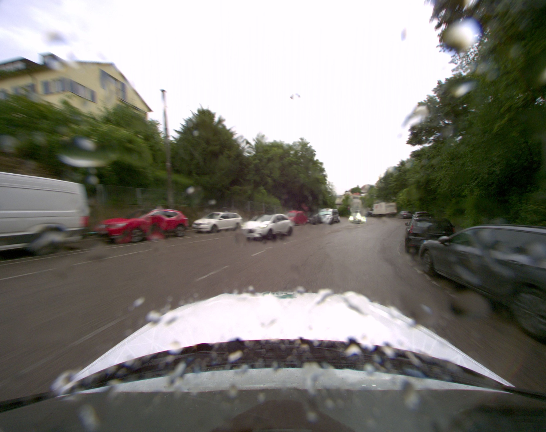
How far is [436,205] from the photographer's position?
33625 millimetres

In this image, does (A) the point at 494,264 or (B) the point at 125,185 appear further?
(B) the point at 125,185

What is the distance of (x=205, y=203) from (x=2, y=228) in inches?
585

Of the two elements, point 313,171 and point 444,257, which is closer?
point 444,257

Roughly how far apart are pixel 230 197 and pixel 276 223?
36.6 feet

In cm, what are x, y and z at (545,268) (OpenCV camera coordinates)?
(342, 68, 260)

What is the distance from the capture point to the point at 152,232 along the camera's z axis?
10.4m

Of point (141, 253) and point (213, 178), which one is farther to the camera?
point (213, 178)

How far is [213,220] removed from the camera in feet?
47.5

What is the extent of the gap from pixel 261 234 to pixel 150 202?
387 inches

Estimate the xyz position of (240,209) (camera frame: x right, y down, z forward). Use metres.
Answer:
(-4.23, -0.63, 23.91)

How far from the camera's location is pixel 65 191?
731cm

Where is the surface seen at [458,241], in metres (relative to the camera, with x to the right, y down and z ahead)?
(4.05, 0.59, 4.55)

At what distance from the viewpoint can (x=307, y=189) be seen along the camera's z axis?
111 ft

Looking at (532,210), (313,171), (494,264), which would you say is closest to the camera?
(494,264)

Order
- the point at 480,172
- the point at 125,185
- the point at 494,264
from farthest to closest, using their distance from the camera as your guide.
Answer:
the point at 125,185
the point at 480,172
the point at 494,264

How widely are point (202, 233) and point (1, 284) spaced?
10.00m

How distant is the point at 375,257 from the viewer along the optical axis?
23.5 feet

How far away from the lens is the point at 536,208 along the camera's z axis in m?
6.69

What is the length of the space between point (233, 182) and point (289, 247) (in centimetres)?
1491

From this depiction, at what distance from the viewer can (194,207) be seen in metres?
18.3

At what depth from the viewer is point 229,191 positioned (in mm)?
19381

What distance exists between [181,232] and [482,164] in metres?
15.3
